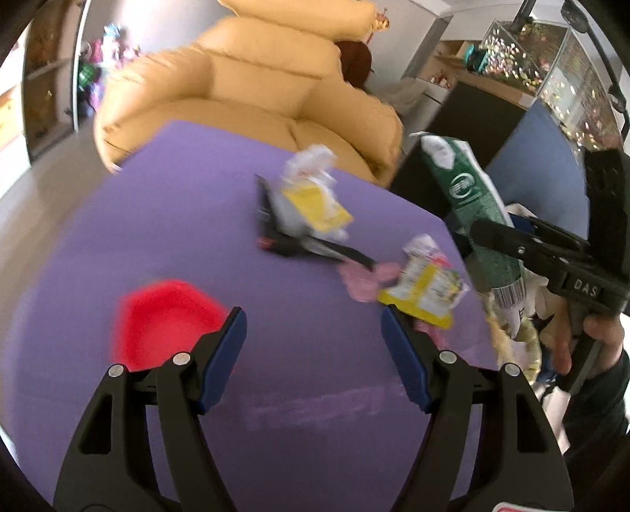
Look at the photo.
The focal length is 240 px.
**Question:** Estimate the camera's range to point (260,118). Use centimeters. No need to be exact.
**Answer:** Its depth is about 55 cm.

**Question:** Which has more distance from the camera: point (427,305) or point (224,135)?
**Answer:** Point (224,135) is further away.

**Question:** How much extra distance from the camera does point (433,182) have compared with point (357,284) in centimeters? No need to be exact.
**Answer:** My estimate is 46 cm.

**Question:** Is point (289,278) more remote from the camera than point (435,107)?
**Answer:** no

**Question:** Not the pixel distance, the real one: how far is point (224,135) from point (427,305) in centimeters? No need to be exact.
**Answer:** Around 34 cm, point to point.

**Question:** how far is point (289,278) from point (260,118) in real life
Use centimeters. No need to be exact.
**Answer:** 51 cm or so.

